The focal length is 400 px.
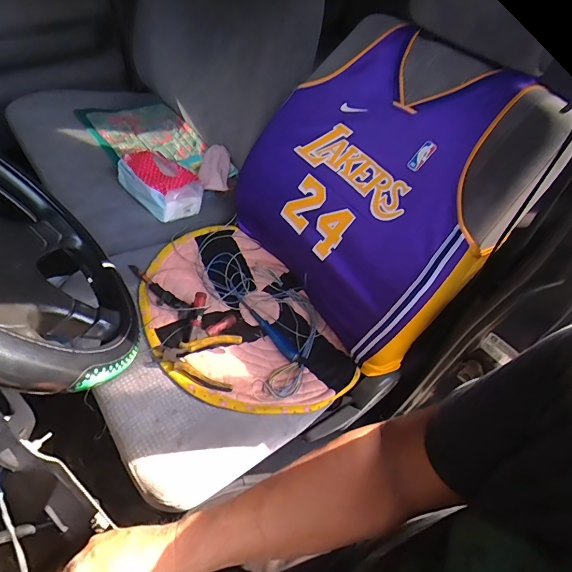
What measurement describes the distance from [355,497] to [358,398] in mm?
416

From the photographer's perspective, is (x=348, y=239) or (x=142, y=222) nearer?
(x=348, y=239)

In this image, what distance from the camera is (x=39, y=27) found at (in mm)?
1189

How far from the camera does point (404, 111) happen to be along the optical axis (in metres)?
0.69

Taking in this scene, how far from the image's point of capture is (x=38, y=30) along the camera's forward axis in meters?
1.19

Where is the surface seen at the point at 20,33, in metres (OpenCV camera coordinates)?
(-0.775, -0.737, 1.164)

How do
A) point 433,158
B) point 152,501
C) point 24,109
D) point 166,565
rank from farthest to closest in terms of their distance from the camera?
point 24,109
point 433,158
point 152,501
point 166,565

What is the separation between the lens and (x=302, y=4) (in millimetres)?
755

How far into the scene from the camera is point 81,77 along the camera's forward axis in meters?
1.33

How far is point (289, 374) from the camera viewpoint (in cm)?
76.5

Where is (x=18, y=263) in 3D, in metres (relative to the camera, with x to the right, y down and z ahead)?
(-0.308, -0.025, 0.460)

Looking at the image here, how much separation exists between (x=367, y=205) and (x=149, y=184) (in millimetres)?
507

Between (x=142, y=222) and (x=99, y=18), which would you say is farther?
(x=99, y=18)

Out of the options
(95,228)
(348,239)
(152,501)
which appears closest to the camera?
(152,501)

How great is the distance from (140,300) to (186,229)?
9.48 inches

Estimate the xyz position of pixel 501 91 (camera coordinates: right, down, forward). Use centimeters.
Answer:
(32.1, -28.9, 59.4)

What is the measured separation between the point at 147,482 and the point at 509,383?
51.6 cm

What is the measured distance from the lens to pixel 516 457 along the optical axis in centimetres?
26.2

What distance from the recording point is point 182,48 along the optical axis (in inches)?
44.92

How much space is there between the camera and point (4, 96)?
47.42 inches

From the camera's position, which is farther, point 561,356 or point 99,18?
point 99,18

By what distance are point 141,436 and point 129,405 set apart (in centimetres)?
5.8

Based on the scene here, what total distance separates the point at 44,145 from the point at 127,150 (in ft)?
0.67
